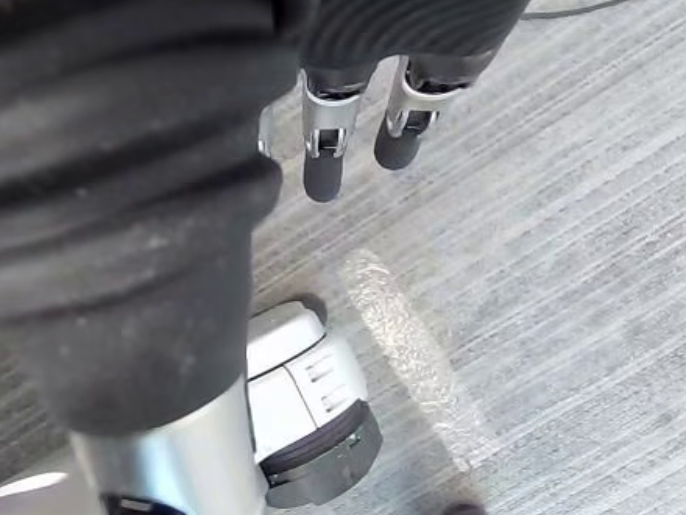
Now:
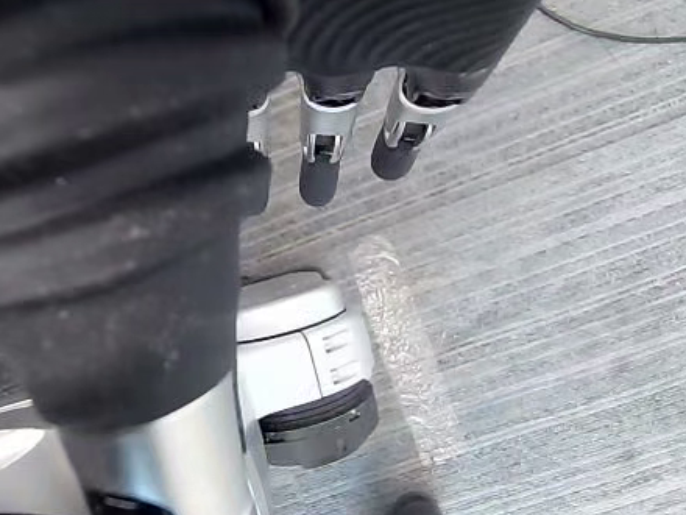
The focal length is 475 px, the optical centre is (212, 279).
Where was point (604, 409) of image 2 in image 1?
[629, 376]
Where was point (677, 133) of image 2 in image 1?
[629, 91]
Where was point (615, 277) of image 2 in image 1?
[604, 241]
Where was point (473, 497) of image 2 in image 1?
[519, 494]
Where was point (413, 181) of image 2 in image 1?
[386, 189]
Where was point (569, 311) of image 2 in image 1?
[568, 285]
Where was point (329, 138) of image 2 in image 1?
on the gripper
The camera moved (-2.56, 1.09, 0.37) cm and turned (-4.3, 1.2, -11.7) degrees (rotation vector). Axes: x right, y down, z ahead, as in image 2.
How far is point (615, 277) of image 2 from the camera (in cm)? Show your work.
Same point in image 1: (604, 241)
Lens distortion: small
With the camera's turn undone = (604, 241) rotated by (4.3, -1.2, 11.7) degrees = (592, 285)
Parallax in x = 592 − 615 = -23 px
Pixels from centre = 592 − 212 = 380 px
Depth = (focal length × move right − pixels from centre × move ahead) ÷ parallax = (475 × (-2.56) − 380 × 0.37) ÷ (-23) = (-1216 − 140.6) ÷ (-23) = -1356.6 ÷ (-23) = 59.0 cm
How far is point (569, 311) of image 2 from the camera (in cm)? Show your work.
Same point in image 1: (568, 285)
Lens distortion: small
With the camera's turn undone = (568, 285) rotated by (4.3, -1.2, 11.7) degrees = (547, 320)
Parallax in x = 547 − 569 = -22 px
Pixels from centre = 547 − 212 = 335 px
Depth = (focal length × move right − pixels from centre × move ahead) ÷ parallax = (475 × (-2.56) − 335 × 0.37) ÷ (-22) = (-1216 − 123.95) ÷ (-22) = -1339.95 ÷ (-22) = 60.9 cm
